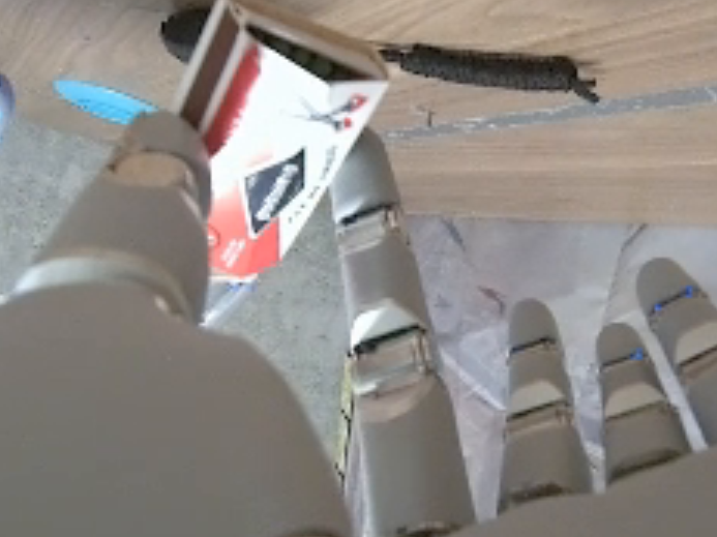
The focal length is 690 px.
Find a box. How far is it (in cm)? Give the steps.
Location: (280, 79)
Edges: (178, 107), (331, 177)
Span in the image = √((331 − 178)² + (177 − 107)²) = 168 px
True span ≈ 3.2 cm
Distance from the camera = focal length × true span ÷ span in the image = 690 × 3.2 ÷ 168 = 13.1 cm
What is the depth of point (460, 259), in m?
0.83
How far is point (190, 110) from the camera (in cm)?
12.4
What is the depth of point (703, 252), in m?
0.59
